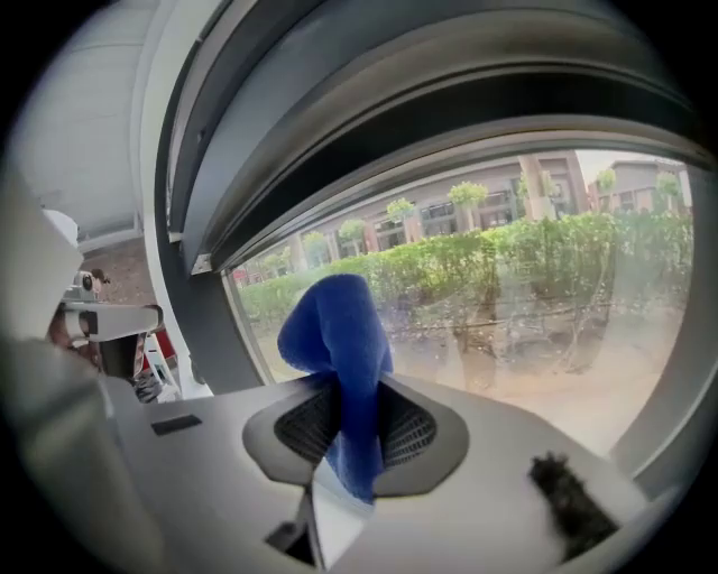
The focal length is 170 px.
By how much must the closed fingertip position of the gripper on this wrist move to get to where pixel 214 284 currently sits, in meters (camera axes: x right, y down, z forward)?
(-0.303, -0.060, 0.188)

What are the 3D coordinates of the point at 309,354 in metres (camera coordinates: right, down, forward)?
(-0.034, 0.044, 0.104)

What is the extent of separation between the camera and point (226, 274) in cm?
31.1

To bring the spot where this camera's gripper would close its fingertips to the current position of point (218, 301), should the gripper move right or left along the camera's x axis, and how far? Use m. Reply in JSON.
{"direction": "left", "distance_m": 0.299}

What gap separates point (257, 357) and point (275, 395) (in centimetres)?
37.8

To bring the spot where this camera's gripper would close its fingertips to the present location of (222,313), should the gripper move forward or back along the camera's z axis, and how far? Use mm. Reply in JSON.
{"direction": "forward", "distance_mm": 201}

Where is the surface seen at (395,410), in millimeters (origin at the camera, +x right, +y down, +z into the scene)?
(18, 63, 74)

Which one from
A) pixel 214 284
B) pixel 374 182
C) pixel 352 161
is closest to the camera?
pixel 352 161

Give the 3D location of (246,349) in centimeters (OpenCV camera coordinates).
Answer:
(-26.7, 14.5, 33.8)

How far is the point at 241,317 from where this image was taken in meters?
0.339

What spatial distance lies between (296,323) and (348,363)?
1.75 inches

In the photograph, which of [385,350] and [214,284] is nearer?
[385,350]

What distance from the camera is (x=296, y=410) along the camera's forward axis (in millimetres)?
60

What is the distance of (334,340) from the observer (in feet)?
0.310

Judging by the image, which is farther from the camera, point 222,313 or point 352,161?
point 222,313

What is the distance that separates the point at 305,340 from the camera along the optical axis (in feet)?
0.341

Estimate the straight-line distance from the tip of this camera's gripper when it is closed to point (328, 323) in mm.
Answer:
35

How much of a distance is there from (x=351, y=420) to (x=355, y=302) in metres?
0.072

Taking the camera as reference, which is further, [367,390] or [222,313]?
[222,313]

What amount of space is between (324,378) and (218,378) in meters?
0.383

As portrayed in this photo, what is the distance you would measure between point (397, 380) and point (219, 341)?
0.397 metres

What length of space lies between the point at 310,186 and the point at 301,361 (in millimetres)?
119

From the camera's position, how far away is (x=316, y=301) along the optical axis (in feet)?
0.341

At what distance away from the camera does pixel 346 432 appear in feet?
0.279

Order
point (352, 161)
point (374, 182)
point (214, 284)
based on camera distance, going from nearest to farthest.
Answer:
point (352, 161), point (374, 182), point (214, 284)

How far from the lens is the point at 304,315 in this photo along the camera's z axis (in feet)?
0.347

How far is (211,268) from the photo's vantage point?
282 millimetres
